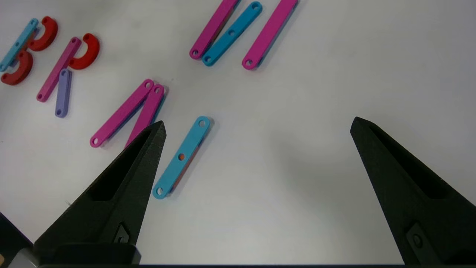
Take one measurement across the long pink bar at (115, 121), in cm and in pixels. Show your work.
True size ~ 12.9 cm
Edges: (92, 146), (153, 81)
Apparent size = sqrt((153 - 92)**2 + (146 - 81)**2) = 89 px
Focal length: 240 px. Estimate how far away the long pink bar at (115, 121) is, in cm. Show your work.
Depth = focal length * true size / apparent size = 240 * 12.9 / 89 = 34.8 cm
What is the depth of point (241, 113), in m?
0.313
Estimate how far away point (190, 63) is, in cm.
35.3
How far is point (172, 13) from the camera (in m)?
0.387
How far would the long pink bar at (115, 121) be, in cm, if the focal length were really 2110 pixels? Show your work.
Depth = focal length * true size / apparent size = 2110 * 12.9 / 89 = 305.8 cm
